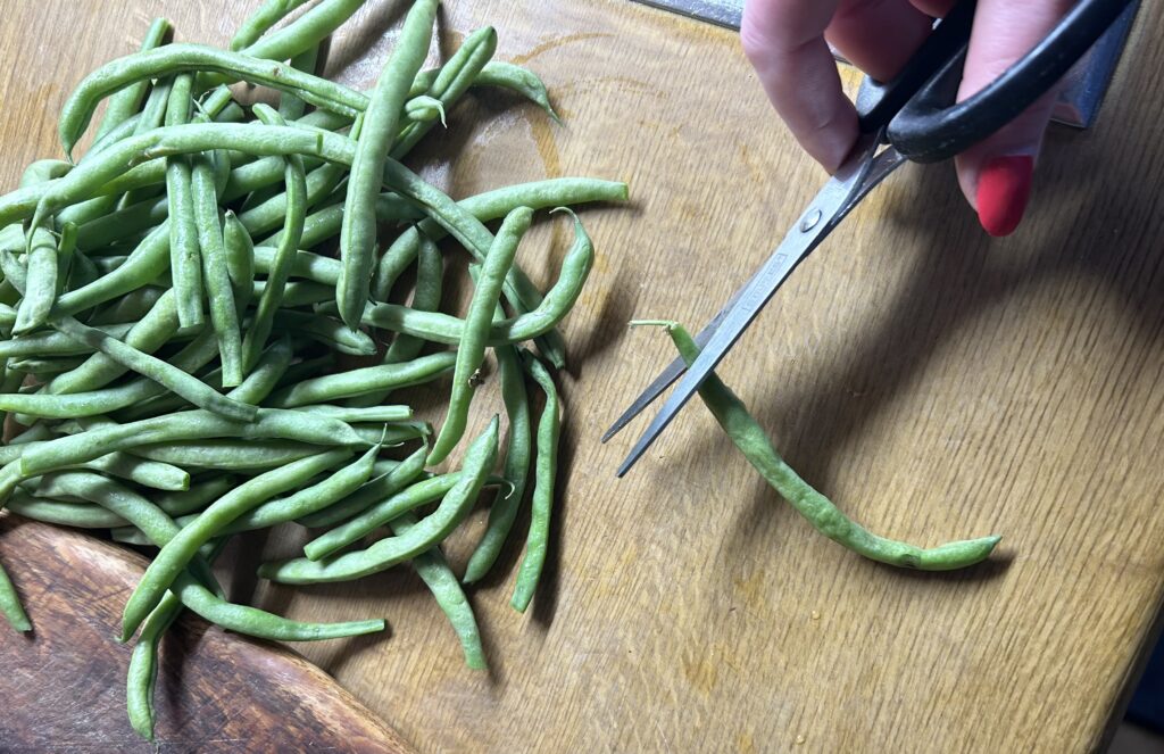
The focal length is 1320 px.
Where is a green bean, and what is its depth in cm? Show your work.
Position in the image: (811, 496)
Edges: (646, 321), (950, 569)
Size in the image = √((950 - 646)² + (569 - 321)²) = 392 px
Physical size ≈ 9.9 cm
Distance = focal length × physical size / size in the image = 1320 × 9.9 / 392 = 33.3 cm
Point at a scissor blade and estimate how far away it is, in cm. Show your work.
Position in the image: (770, 281)
Edges: (618, 474), (874, 137)
Size in the image = √((874 - 618)² + (474 - 137)²) = 423 px
Physical size ≈ 10.3 cm
Distance = focal length × physical size / size in the image = 1320 × 10.3 / 423 = 32.1 cm
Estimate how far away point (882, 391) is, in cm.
33.8
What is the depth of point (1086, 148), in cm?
32.5
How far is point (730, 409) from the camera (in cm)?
33.8
